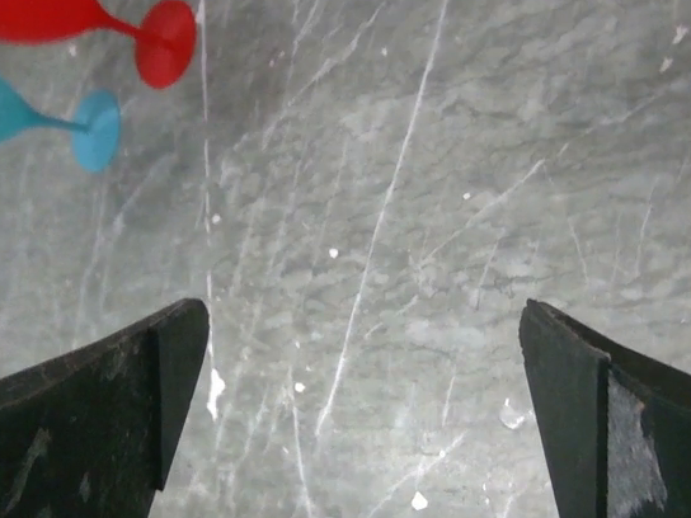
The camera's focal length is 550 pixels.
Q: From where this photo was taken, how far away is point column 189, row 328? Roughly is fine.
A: ~0.14 meters
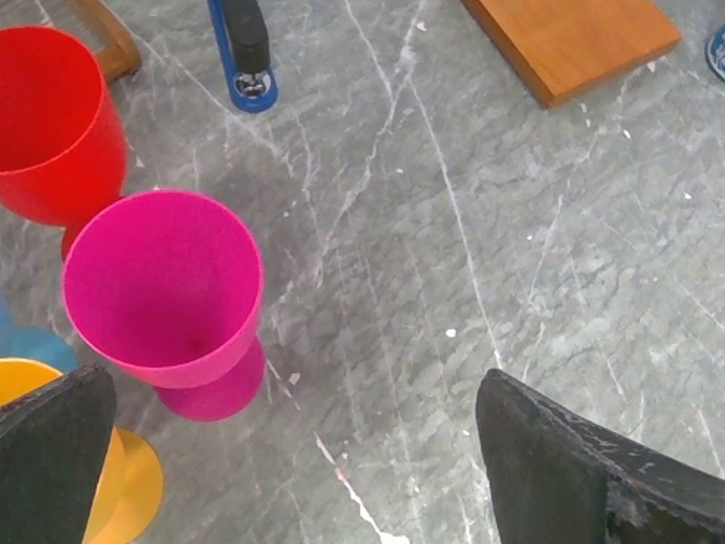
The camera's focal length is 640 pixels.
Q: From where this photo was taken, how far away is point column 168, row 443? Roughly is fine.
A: ~0.39 meters
